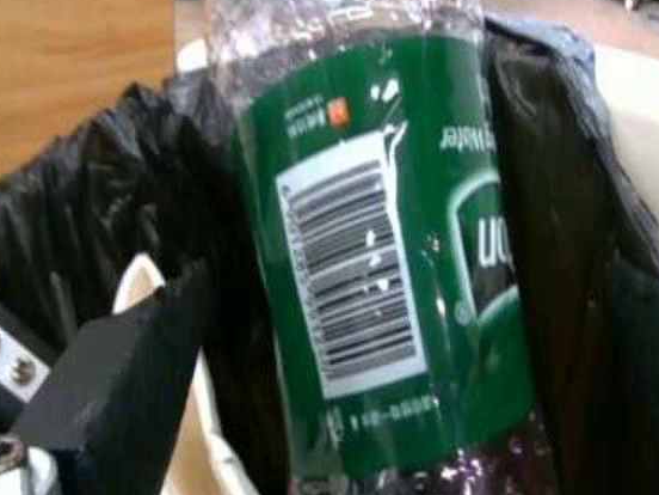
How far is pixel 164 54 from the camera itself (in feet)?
2.203

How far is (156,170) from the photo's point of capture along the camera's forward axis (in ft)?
0.557

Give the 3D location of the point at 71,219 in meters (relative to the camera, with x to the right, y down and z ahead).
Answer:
(-0.071, -0.006, 0.167)

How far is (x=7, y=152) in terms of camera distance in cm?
58.9

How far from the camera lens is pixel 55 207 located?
0.543 feet

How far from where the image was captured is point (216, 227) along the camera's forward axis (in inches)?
6.93

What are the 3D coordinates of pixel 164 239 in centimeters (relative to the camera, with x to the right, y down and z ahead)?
(-4.8, -0.1, 17.3)

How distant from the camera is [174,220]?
0.173 metres

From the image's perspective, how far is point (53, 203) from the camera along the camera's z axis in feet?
0.542

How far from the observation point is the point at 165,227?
173 millimetres

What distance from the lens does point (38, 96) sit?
0.591 m

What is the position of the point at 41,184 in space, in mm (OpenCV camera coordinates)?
(-79, -13, 165)
